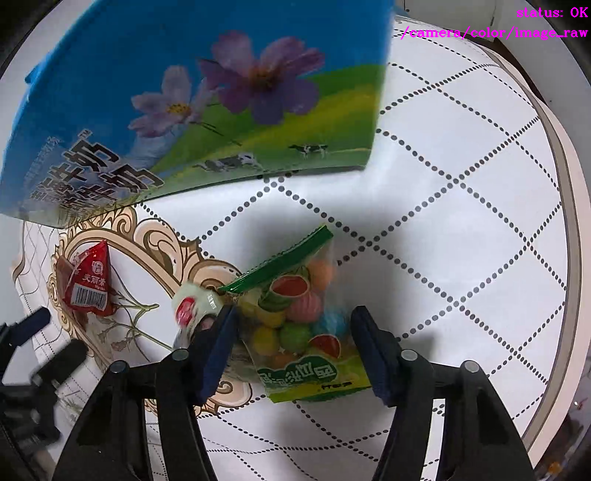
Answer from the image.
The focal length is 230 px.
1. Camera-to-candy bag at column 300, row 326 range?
About 94 millimeters.
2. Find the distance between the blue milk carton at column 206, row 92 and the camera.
About 56 millimeters.
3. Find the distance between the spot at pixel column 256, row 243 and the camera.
About 123 millimeters.
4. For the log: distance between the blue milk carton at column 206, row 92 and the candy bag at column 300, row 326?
About 95 millimeters.
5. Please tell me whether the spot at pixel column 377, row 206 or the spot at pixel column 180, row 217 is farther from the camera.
The spot at pixel column 180, row 217.
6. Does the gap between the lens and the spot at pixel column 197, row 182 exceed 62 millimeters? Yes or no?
Yes.
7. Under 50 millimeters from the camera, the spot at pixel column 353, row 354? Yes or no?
No.
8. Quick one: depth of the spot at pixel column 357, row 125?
About 75 millimeters.
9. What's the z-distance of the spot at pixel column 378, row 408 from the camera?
About 107 millimeters.
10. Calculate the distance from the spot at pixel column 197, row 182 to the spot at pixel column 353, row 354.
About 125 millimeters.
